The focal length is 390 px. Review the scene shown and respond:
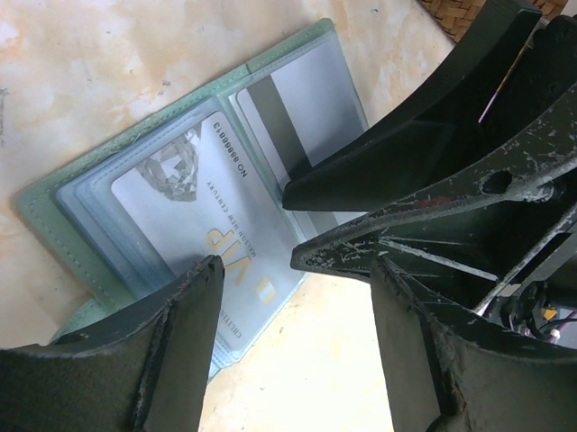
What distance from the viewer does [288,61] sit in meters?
0.181

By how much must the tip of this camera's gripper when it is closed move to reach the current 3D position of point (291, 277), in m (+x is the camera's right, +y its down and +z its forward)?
(-0.001, 0.010, 0.036)

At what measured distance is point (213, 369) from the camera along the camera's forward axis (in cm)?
16.7

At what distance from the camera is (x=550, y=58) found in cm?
13.5

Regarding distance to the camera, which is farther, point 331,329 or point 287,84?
point 331,329

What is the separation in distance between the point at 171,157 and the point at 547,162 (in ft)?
0.402

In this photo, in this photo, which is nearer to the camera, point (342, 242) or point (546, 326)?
point (342, 242)

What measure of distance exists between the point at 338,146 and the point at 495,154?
0.297 feet

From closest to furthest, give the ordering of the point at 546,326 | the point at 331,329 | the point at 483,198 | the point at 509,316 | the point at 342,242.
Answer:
the point at 483,198
the point at 342,242
the point at 331,329
the point at 509,316
the point at 546,326

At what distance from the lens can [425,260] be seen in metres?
0.156

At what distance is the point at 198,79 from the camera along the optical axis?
0.162 metres

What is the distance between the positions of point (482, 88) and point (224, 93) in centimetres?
10.4

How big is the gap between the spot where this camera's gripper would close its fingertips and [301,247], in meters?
0.008

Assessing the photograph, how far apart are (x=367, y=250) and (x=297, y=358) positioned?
86mm

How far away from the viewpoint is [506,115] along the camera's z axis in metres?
0.153

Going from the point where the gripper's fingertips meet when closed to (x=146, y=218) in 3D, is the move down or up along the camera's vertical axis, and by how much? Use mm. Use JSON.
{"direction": "up", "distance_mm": 19}

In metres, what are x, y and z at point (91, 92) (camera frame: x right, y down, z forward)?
(-0.069, -0.043, 0.136)

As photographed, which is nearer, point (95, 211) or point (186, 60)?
point (95, 211)

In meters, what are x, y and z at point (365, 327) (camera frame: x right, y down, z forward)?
(0.048, 0.069, 0.240)

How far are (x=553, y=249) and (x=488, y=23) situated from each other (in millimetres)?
88

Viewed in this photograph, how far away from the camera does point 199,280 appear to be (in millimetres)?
118

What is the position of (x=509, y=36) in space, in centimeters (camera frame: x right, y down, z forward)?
(8.1, -6.6, 14.0)

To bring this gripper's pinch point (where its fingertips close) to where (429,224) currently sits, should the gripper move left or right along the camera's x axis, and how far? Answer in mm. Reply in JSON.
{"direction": "right", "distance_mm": 50}

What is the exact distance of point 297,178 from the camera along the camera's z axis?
0.589ft

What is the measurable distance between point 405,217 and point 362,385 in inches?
5.90

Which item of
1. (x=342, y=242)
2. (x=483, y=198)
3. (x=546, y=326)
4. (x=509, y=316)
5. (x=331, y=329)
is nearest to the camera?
(x=483, y=198)

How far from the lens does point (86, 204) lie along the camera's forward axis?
0.127m
